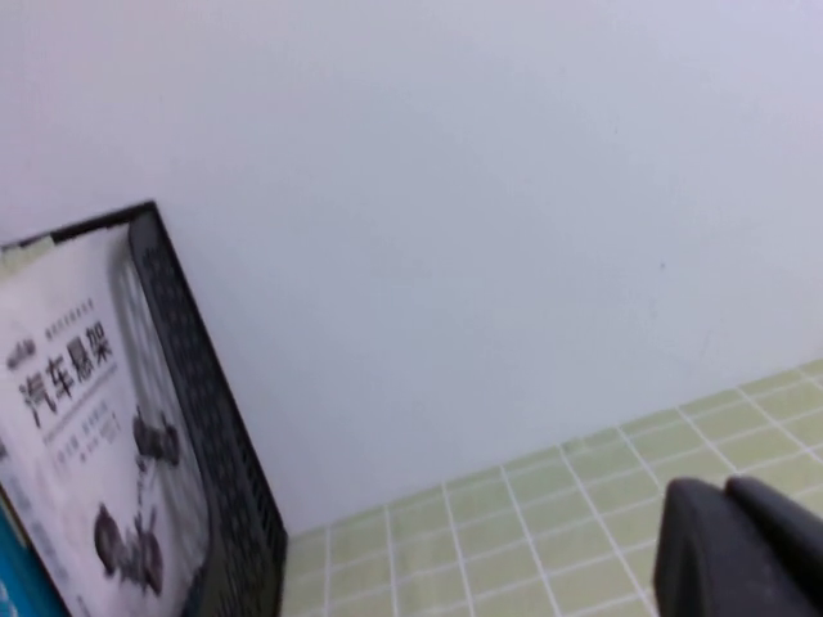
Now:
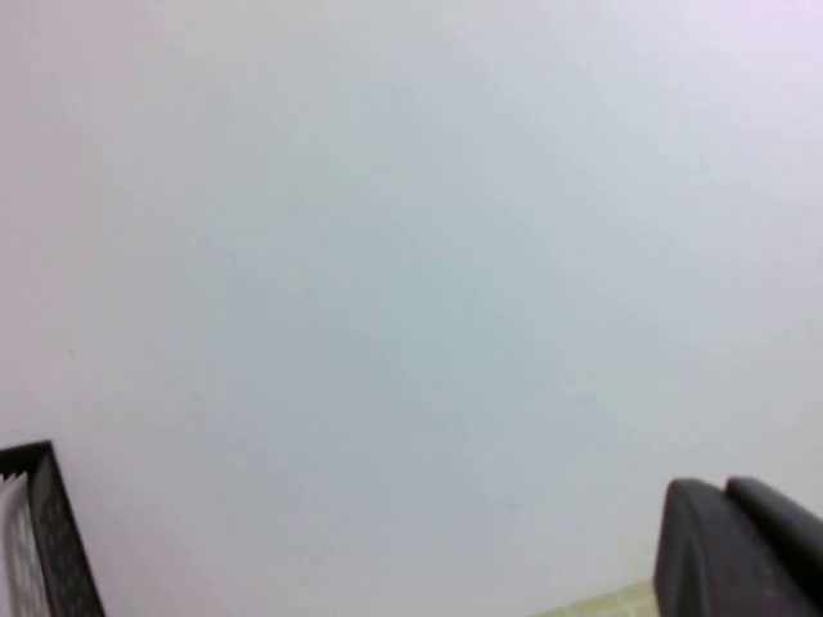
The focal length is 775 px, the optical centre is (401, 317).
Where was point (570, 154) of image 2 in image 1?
out of view
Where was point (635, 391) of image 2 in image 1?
[771, 109]
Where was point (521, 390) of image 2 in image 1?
[629, 118]
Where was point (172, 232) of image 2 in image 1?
out of view
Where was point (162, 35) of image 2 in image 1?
out of view
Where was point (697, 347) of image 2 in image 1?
out of view
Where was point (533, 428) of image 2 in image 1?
[647, 166]
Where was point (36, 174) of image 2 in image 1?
out of view
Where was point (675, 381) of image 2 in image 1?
out of view
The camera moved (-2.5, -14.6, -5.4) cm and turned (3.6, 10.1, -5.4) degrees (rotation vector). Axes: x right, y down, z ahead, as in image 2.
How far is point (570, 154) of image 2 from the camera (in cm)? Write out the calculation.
Same point in image 1: out of view, so can't triangulate
Estimated depth ≈ 54.7 cm
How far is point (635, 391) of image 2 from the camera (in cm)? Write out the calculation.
Same point in image 1: (771, 109)
Lens distortion: small
With the camera's turn undone = (771, 109) rotated by (-3.6, -10.1, 5.4) degrees = (625, 199)
Parallax in y = 199 − 391 = -192 px
Pixels from centre = 199 − 317 = -118 px
Depth = (focal length × move down − pixels from centre × move ahead) / parallax = (775 × (-14.6) − (-118) × (-5.4)) / (-192) = (-11315 − 637.2) / (-192) = -11952.2 / (-192) = 62.3 cm
